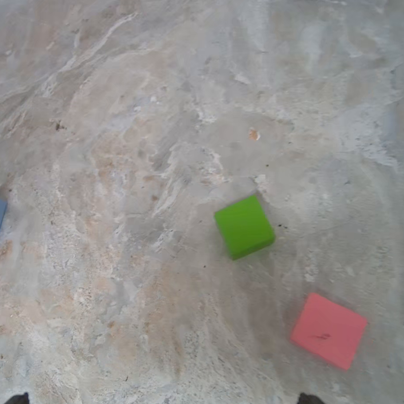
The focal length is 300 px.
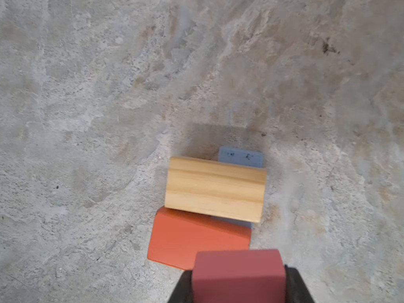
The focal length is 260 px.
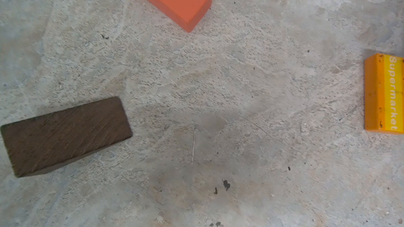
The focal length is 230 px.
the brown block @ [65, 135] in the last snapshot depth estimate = 5.6 inches.
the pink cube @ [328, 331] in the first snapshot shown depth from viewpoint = 6.5 inches.
